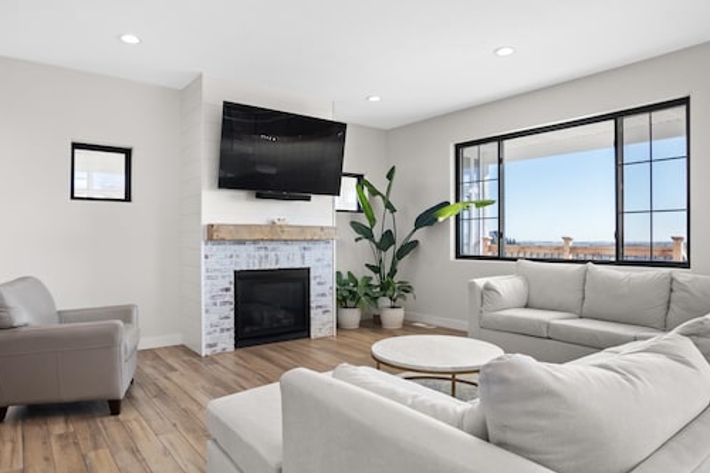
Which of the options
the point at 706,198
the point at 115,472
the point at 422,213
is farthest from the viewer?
the point at 422,213

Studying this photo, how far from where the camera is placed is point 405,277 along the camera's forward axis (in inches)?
242

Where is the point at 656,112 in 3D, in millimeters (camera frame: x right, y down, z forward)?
(2612, -1067, 3997)

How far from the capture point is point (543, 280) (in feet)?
13.4

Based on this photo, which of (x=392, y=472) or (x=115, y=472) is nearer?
(x=392, y=472)

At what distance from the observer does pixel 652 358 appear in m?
1.08

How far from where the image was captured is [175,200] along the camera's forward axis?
15.3 feet

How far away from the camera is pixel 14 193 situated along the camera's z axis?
3831 millimetres

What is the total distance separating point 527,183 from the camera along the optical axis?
5.04 m

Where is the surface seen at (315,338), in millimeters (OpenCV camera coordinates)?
(-436, 1134, 4984)

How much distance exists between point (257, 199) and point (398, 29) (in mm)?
2188

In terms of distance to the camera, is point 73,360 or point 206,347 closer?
point 73,360

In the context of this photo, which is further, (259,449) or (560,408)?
(259,449)

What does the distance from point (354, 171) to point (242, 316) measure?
99.5 inches

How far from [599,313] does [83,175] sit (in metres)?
4.68

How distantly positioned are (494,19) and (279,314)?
3.37 m

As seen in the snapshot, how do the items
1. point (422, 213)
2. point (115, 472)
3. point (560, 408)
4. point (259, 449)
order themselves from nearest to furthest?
point (560, 408)
point (259, 449)
point (115, 472)
point (422, 213)

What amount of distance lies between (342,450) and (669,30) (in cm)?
382

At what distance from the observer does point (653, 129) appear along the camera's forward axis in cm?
403

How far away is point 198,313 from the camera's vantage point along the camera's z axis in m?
4.30

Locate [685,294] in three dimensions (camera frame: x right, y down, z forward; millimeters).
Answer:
(2326, 414, 3231)

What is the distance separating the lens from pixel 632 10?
120 inches

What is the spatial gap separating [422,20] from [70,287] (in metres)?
3.74
